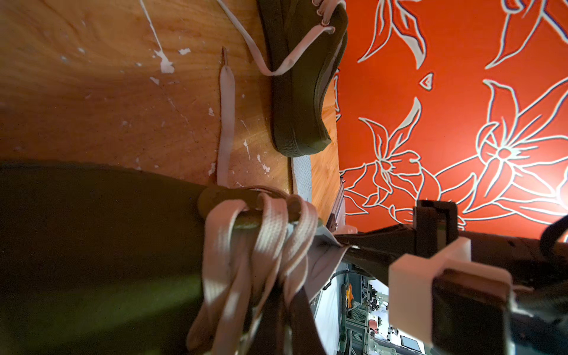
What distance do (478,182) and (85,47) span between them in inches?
33.78

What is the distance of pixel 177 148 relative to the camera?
140mm

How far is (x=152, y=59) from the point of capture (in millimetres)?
124

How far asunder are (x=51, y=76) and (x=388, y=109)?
28.02 inches

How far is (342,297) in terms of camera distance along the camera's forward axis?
78.2 centimetres

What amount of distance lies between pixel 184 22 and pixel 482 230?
3.042 feet

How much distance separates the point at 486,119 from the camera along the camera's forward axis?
548 millimetres

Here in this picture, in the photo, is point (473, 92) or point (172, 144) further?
point (473, 92)

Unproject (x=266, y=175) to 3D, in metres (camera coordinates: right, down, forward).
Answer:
(-0.026, 0.004, 0.252)

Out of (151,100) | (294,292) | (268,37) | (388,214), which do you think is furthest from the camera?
(388,214)

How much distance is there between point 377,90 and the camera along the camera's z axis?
0.63 meters

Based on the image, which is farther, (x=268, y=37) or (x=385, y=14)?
(x=385, y=14)

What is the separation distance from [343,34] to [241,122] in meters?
0.13

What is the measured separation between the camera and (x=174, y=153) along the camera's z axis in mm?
139

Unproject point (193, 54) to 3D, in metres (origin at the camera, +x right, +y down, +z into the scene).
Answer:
(-0.072, -0.083, 0.151)

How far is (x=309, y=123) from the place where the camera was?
0.23 meters

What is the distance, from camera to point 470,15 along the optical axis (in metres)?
0.49

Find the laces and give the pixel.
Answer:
(254,245)
